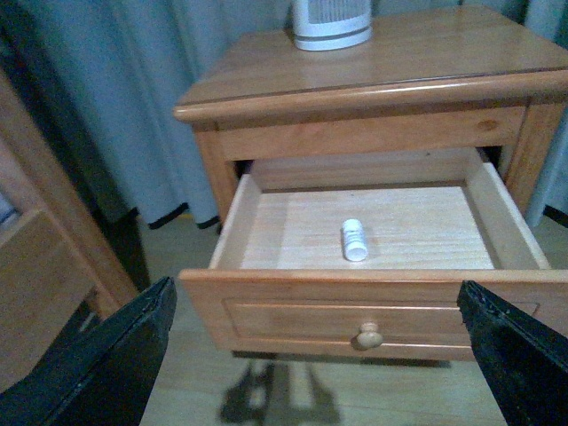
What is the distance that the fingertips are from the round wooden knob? 28 cm away.
